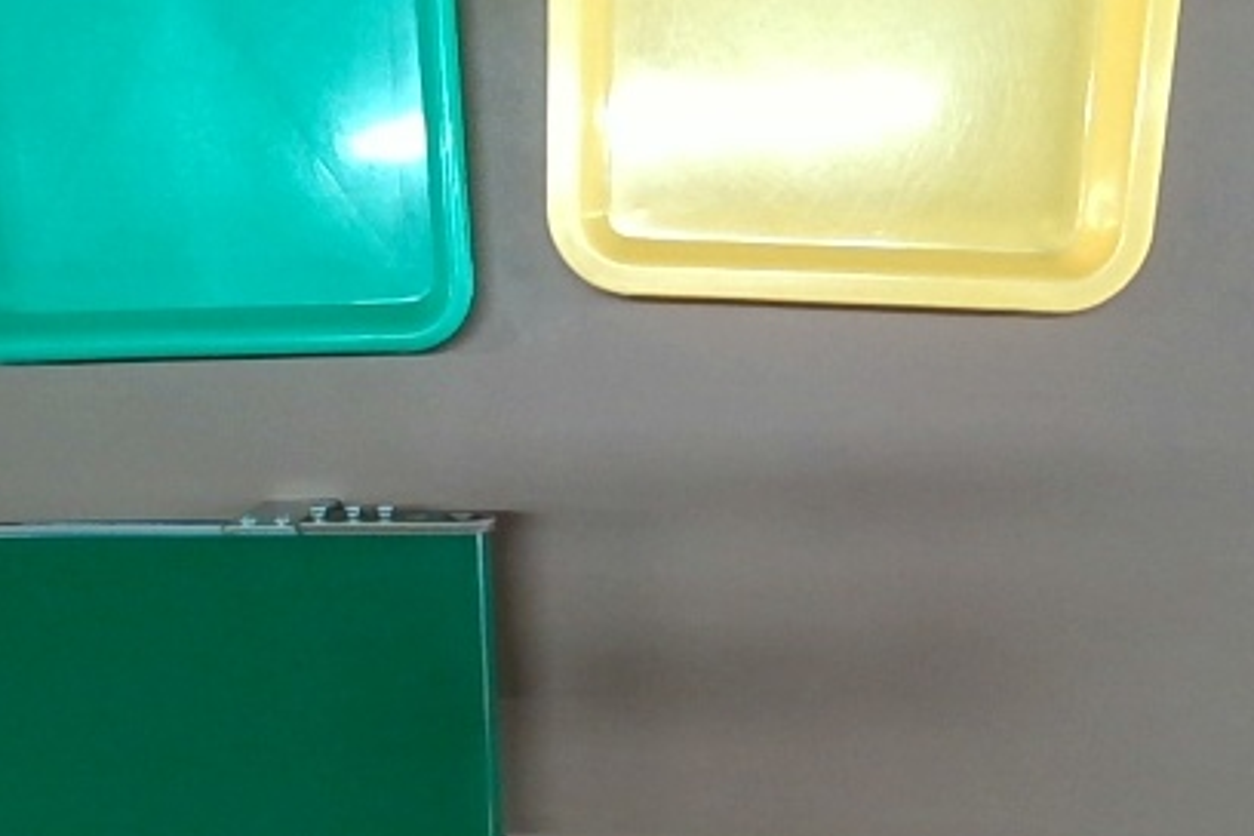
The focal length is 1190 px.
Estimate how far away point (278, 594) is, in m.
0.511
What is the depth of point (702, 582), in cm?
58.0
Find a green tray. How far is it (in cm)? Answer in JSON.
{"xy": [164, 16], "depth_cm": 52.6}
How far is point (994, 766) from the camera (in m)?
0.600
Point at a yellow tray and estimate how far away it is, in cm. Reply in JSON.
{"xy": [865, 32], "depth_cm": 52.4}
